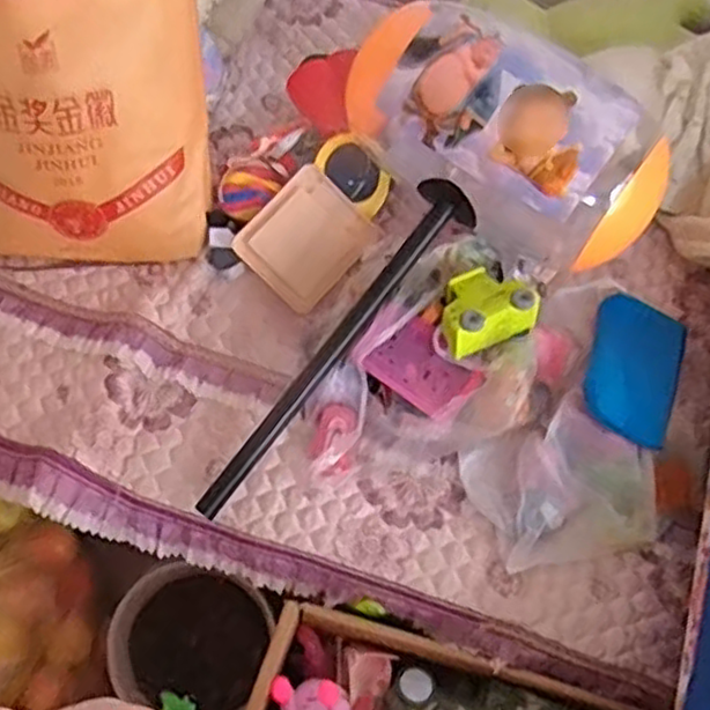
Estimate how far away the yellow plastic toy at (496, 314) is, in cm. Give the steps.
Opposite edges: (441, 314), (538, 314)
Physical size ~ 10.4 cm
Apparent size = 538 - 441 = 97 px
Focal length ~ 780 px
Distance from the camera = focal length * physical size / apparent size = 780 * 10.4 / 97 = 83.6 cm
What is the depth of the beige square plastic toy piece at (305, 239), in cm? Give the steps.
Opposite edges: (345, 196), (263, 283)
Physical size ~ 14.4 cm
Apparent size = sqrt((345 - 263)**2 + (283 - 196)**2) = 120 px
Distance from the camera = focal length * physical size / apparent size = 780 * 14.4 / 120 = 93.6 cm
